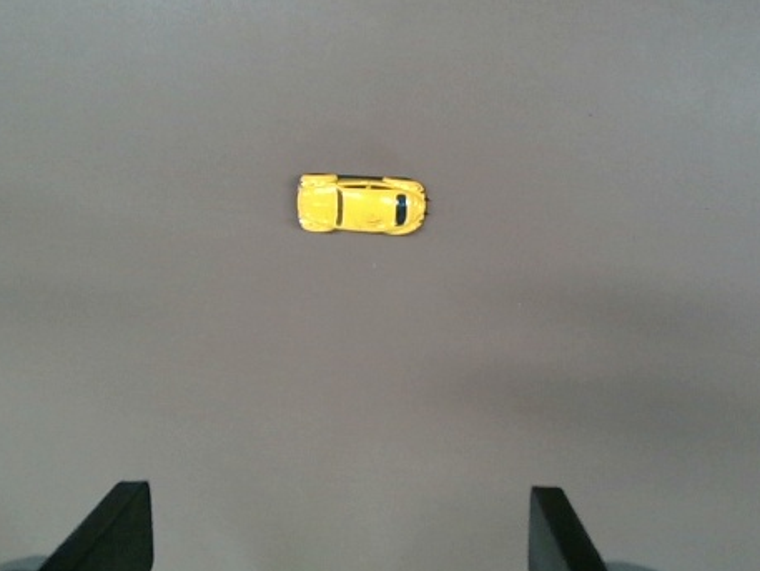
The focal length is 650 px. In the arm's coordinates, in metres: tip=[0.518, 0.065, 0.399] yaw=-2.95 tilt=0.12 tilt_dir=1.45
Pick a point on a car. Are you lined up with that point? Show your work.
Car: at (363, 208)
Where the gripper would land: (386, 234)
Offset right in the image ~ -0.018 m
Offset up in the image ~ 0.023 m
Image right, in the arm's axes = (cos(yaw), sin(yaw)) = (cos(-2.95), sin(-2.95)) = (-0.982, -0.190)
Image up, in the arm's axes = (-sin(yaw), cos(yaw)) = (0.190, -0.982)
Move = offset right * image right + offset up * image up = -0.018 * (-0.982, -0.190) + 0.023 * (0.190, -0.982) = (0.022, -0.019) m
Target = tip + move = (0.518, 0.065) + (0.022, -0.019) = (0.540, 0.046) m
Length of the move = sqrt(0.022**2 + (-0.019)**2) = 0.029 m
Lined up (within 0.02 m)? 0.029 >= 0.02, so no
